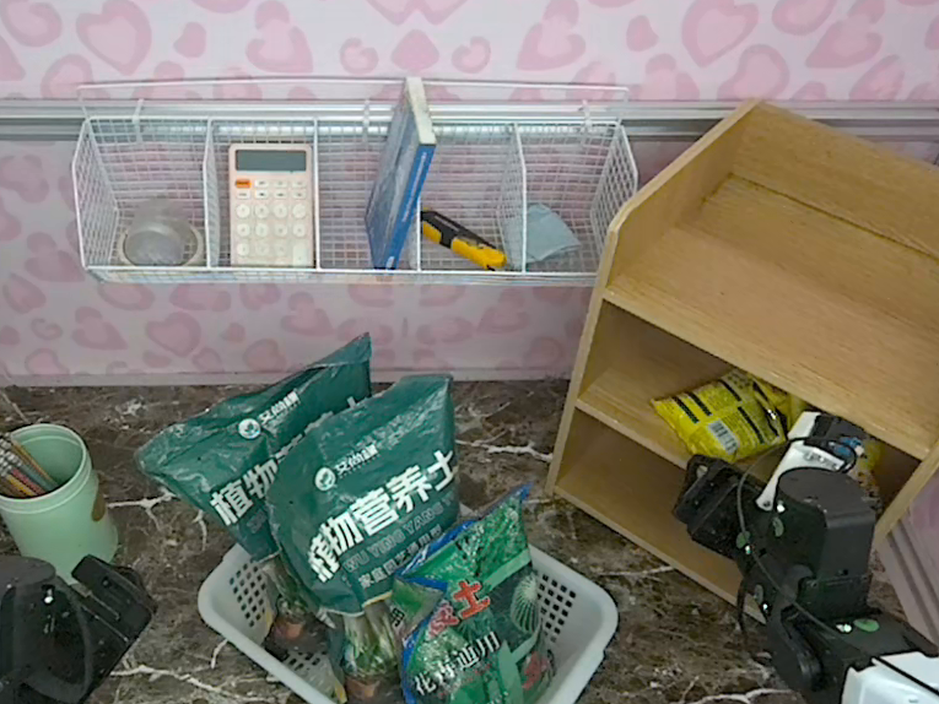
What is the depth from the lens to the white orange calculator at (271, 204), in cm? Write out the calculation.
Real span ≈ 12.9 cm
Edge pixels: (271, 142), (271, 267)
Span in the image = 267 - 142 = 125 px
Focal length ≈ 920 px
Distance = focal length · real span / span in the image = 920 · 12.9 / 125 = 94.9 cm
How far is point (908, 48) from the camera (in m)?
0.937
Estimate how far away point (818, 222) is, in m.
0.922
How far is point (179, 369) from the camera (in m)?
1.260
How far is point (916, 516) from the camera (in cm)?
113.4
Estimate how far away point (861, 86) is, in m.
0.969
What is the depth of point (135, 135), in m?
0.953
